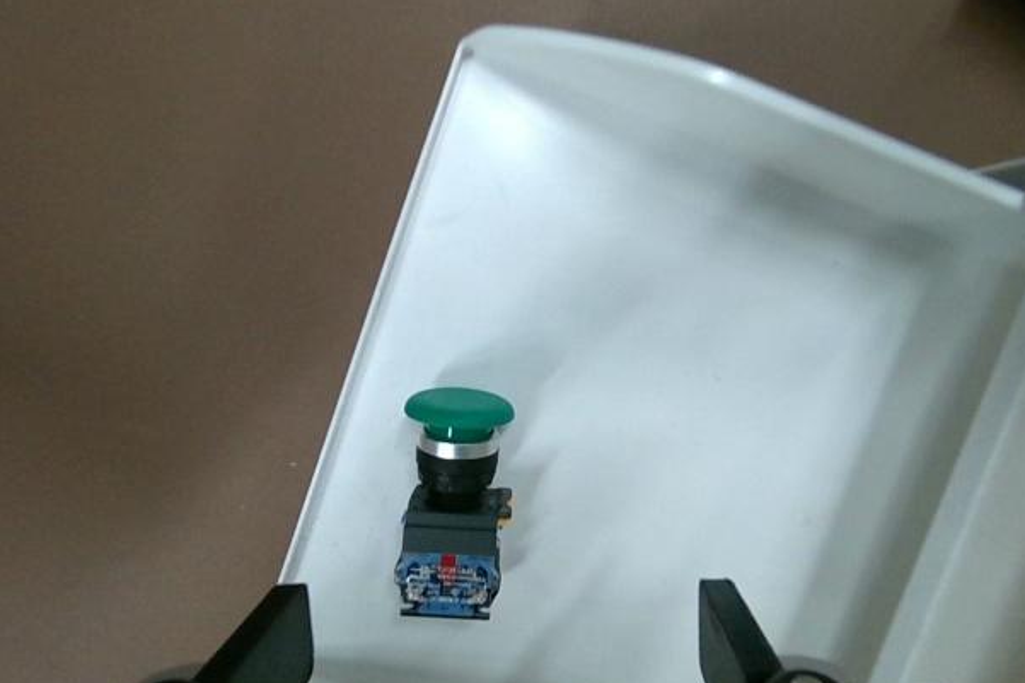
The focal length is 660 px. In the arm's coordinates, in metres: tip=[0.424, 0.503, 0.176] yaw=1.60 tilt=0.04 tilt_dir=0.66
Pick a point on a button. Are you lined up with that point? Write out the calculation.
Button: pixel (454, 494)
Going straight down, the gripper lands at: (511, 469)
Offset right in the image: about -0.019 m
Offset up in the image: about 0.001 m
Image right, in the arm's axes = (cos(yaw), sin(yaw)) = (cos(1.60), sin(1.60)) = (-0.029, 1.000)
Image up, in the arm's axes = (-sin(yaw), cos(yaw)) = (-1.000, -0.029)
Move = offset right * image right + offset up * image up = -0.019 * (-0.029, 1.000) + 0.001 * (-1.000, -0.029) = (0.000, -0.019) m
Target = tip + move = (0.424, 0.503) + (0.000, -0.019) = (0.424, 0.484) m
Length of the move = sqrt(0.000^2 + (-0.019)^2) = 0.019 m
Lined up (within 0.02 m)? 0.019 < 0.02, so yes
